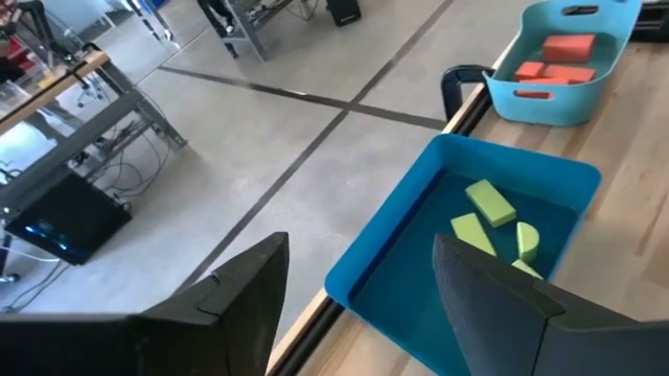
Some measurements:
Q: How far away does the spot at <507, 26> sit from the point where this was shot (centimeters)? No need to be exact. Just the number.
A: 222
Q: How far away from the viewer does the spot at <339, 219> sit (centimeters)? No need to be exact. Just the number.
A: 172
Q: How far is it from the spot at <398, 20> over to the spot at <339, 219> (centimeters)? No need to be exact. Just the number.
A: 206
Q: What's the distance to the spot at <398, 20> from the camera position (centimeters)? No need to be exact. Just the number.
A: 289
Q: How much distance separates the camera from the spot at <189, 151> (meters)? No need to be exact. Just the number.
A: 2.84
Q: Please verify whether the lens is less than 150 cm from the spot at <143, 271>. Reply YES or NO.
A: NO.
